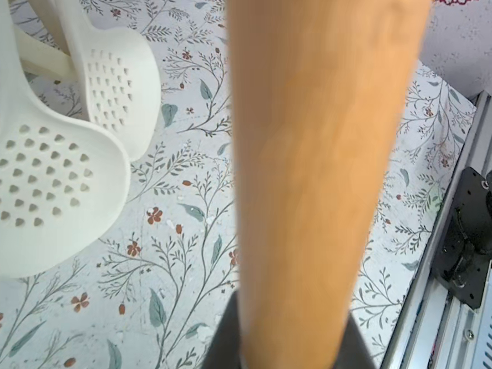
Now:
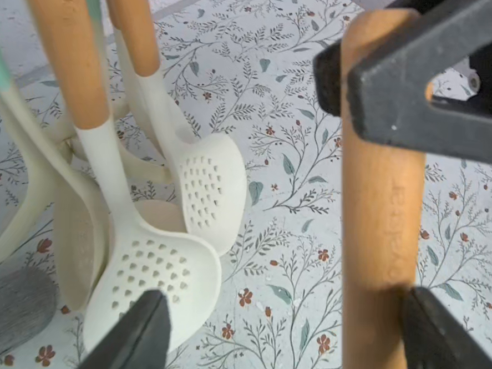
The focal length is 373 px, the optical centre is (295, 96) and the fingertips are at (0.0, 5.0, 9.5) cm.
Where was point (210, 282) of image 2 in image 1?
[116, 187]
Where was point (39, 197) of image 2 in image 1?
out of view
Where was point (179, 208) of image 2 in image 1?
[80, 104]
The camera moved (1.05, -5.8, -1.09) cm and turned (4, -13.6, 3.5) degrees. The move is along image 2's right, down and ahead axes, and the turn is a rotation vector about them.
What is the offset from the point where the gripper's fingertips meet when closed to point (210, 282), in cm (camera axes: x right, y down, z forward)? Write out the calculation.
Same point in image 1: (116, 187)
Lens distortion: small, but non-square pixels can throw off triangulation
Depth by eye ≈ 31.4 cm
Right of the camera ≈ -7.1 cm
Down from the camera ≈ 14.7 cm
Offset = (right, down, depth) − fingertips = (-7.1, 14.7, 31.4) − (0.0, 5.0, 9.5) = (-7.1, 9.7, 21.9) cm
Between the fingers? no
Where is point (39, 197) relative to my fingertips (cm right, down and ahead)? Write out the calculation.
Same point in image 1: out of view, so can't triangulate
Depth by eye ≈ 27.1 cm
Right of the camera ≈ -18.5 cm
Down from the camera ≈ 6.9 cm
Offset = (right, down, depth) − fingertips = (-18.5, 6.9, 27.1) − (0.0, 5.0, 9.5) = (-18.5, 1.9, 17.6) cm
Between the fingers? no
